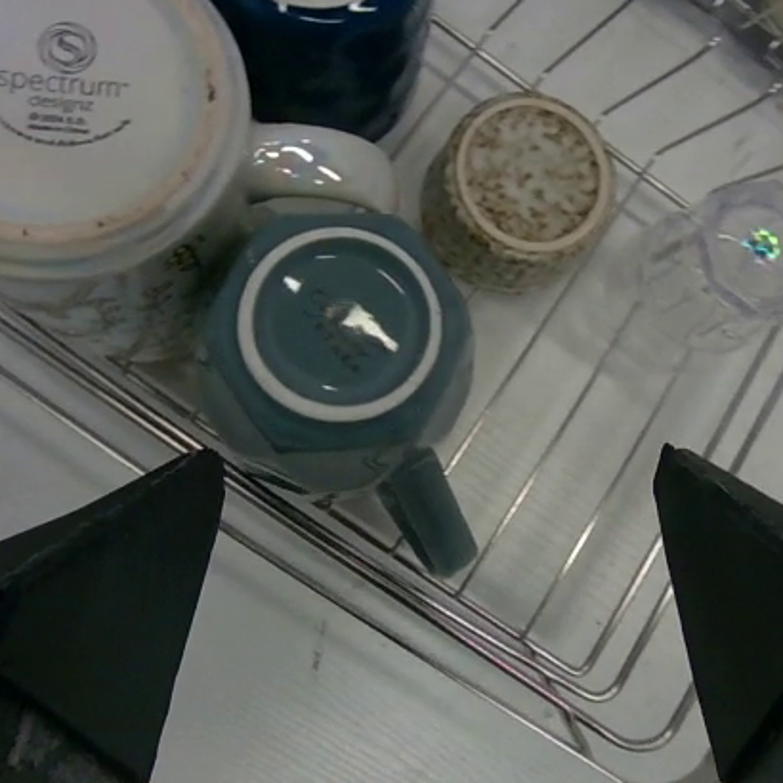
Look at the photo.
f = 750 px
Q1. i want the dish rack at pixel <560, 629> where the beige speckled cup at pixel <518, 190> is. how far left/right, up/down and forward/back in camera terms?
[1] 1 inch right, 7 inches up, 2 inches back
[2] 1 inch right, 7 inches down, 2 inches back
[3] 1 inch left, 7 inches down, 2 inches back
[4] 1 inch left, 7 inches up, 2 inches back
A1. 4

Q2. Is the handle at pixel <415, 495> at a larger or smaller distance from the camera than the dish rack at pixel <560, 629>? Pick farther or closer.
[1] farther
[2] closer
A2. 2

Q3. Moving the handle at pixel <415, 495> toward the dish rack at pixel <560, 629>: is that a move to the left or to the right in this view?
[1] right
[2] left
A3. 1

Q4. In screen terms, is the beige speckled cup at pixel <518, 190> up or down from the handle at pixel <415, 495>?
[1] down
[2] up
A4. 2

